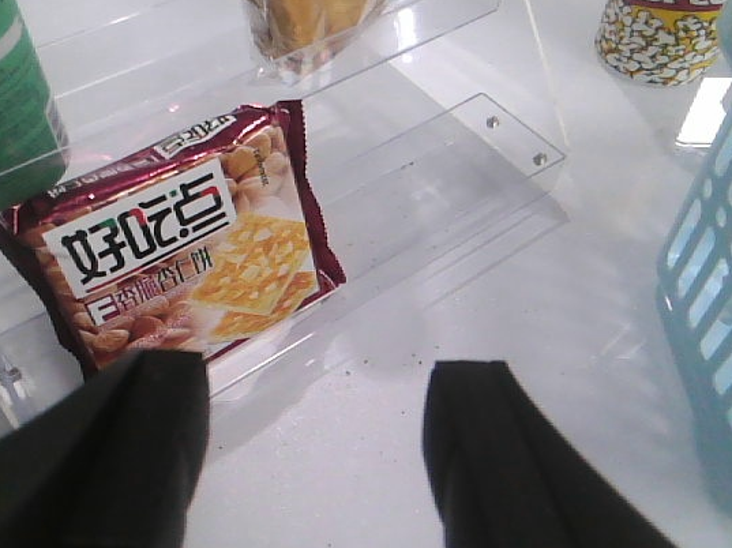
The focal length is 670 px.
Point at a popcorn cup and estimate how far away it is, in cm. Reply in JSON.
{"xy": [656, 38], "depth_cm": 49.2}
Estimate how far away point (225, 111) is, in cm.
32.8
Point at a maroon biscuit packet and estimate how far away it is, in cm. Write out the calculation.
Location: (186, 246)
Opposite edges: (47, 309), (312, 194)
Apparent size = √((312 − 47)² + (309 − 194)²) = 289 px
Physical size ≈ 13.7 cm
Distance = focal length × physical size / apparent size = 670 × 13.7 / 289 = 31.8 cm
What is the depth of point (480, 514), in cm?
7.9
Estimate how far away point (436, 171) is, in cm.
46.8
